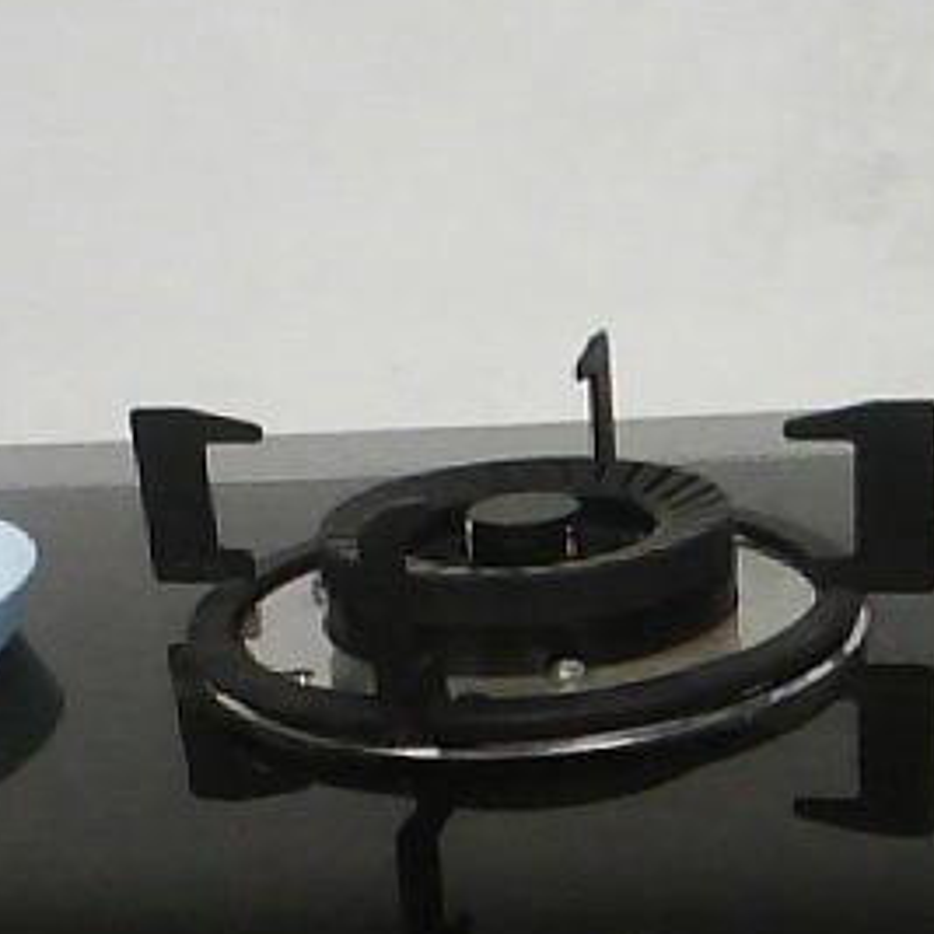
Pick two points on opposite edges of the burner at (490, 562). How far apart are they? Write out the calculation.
Physical span ≈ 19.5 cm
Edge pixels: (196, 610), (932, 492)
Span in pixels = √((932 − 196)² + (610 − 492)²) = 745 px
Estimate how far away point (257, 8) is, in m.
0.67
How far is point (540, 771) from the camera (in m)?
0.37
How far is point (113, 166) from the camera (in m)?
0.70
